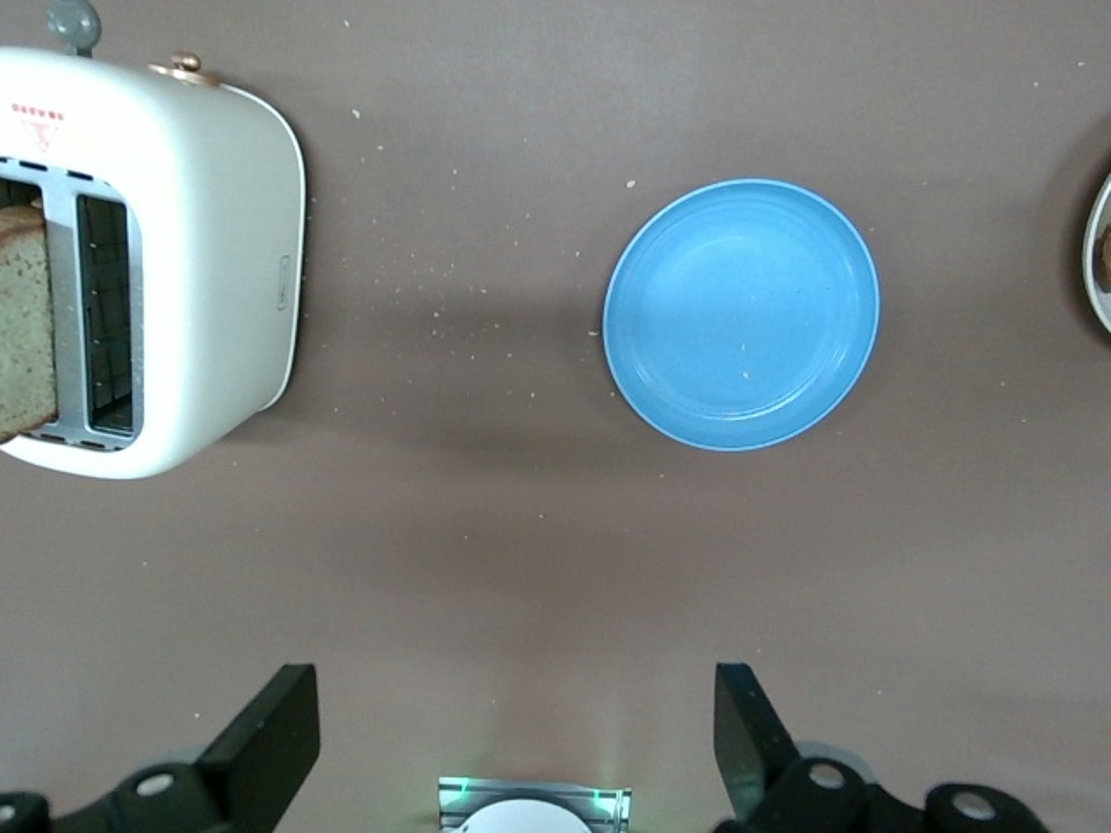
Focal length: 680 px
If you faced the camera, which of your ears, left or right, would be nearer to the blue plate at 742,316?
left
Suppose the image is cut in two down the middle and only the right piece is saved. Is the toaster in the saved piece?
no
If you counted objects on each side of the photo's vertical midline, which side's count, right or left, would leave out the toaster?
right
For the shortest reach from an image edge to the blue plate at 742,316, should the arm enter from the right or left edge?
right
